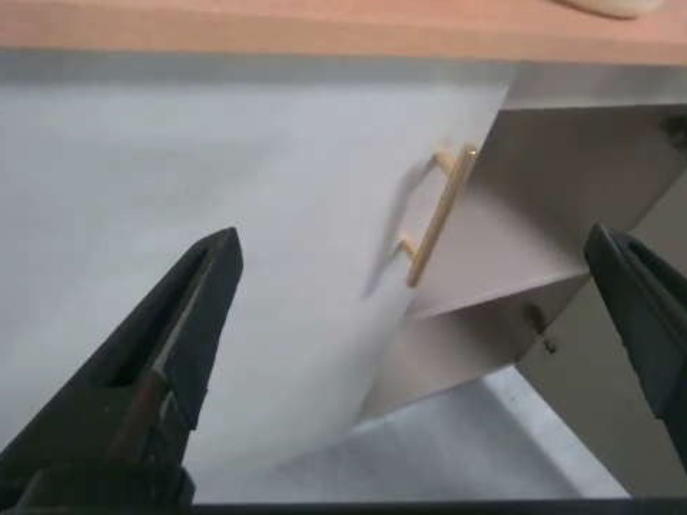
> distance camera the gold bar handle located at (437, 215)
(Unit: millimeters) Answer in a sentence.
Seen from the camera, the gold bar handle located at (437, 215) lies at a depth of 345 mm.
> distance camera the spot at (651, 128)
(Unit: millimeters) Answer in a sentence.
Seen from the camera, the spot at (651, 128) lies at a depth of 570 mm.
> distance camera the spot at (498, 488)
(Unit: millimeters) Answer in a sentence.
Seen from the camera, the spot at (498, 488) lies at a depth of 824 mm.
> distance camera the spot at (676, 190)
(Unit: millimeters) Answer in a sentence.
Seen from the camera, the spot at (676, 190) lies at a depth of 551 mm.
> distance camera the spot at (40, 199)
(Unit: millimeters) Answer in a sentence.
Seen from the camera, the spot at (40, 199) lies at a depth of 217 mm.
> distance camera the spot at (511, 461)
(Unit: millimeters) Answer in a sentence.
Seen from the camera, the spot at (511, 461) lies at a depth of 857 mm.
